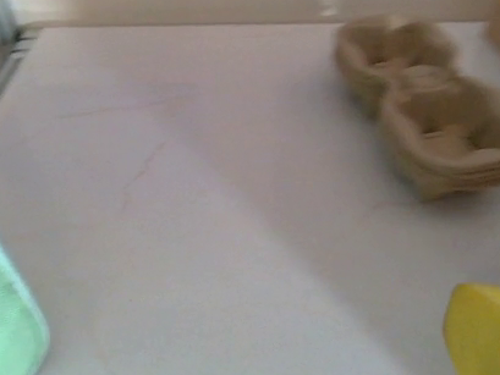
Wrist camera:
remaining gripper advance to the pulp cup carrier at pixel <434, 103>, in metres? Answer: The pulp cup carrier at pixel <434, 103> is 0.318 m ahead.
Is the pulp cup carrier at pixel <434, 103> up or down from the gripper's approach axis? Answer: In gripper coordinates, the vertical direction toward the pulp cup carrier at pixel <434, 103> is down.
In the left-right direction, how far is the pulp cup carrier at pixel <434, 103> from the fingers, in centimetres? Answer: For the pulp cup carrier at pixel <434, 103>: 20.3 cm right.
